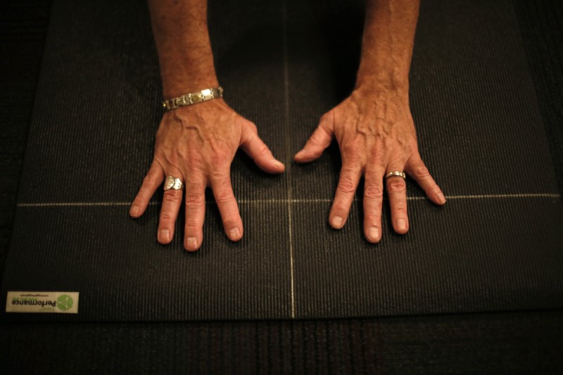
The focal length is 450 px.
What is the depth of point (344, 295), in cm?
48.9
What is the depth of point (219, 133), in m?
0.51
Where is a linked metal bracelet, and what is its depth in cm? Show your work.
Position in the image: (193, 98)
Edge pixels: (162, 105), (222, 91)
Apparent span = √((222 - 162)² + (105 - 91)²) = 62 px
Actual span ≈ 7.2 cm
Distance from the camera = focal length · actual span / apparent span = 450 · 7.2 / 62 = 52.3 cm
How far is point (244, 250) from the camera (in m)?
0.50
